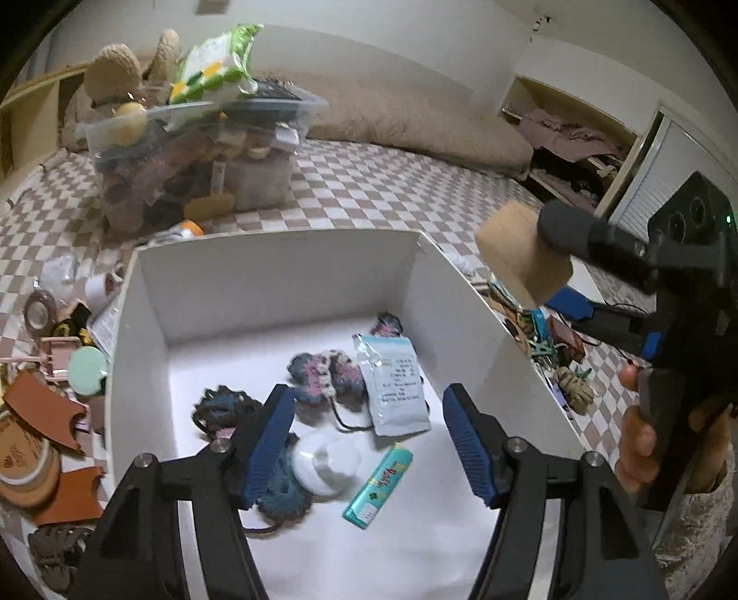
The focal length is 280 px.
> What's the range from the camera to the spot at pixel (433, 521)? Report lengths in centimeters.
19 centimeters
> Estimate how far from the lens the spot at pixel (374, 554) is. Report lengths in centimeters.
16 centimeters
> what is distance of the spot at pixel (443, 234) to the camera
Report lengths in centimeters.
56 centimeters
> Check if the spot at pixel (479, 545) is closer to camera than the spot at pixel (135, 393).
no
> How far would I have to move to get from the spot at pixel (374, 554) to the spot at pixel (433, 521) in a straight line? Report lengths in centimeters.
6 centimeters
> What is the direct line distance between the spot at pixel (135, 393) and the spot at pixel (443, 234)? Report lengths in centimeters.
57 centimeters
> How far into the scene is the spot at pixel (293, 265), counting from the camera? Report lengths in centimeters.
24 centimeters
